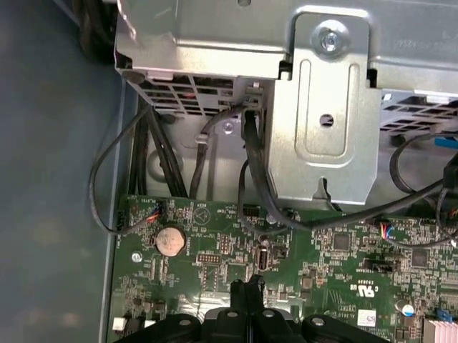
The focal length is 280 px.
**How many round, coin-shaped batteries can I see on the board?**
There is one.

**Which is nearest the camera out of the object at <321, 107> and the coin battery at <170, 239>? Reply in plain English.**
The closer one is the object at <321, 107>.

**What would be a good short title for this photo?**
Inside an opened electronic device

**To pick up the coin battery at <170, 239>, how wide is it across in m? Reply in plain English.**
The coin battery at <170, 239>: about 0.020 m.

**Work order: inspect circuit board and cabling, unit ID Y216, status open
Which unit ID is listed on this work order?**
Y216

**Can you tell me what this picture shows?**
It shows the inside of some electronic equipment, with a green circuit board, black cables and perforated metal housing, and a dark gripper at the bottom edge.

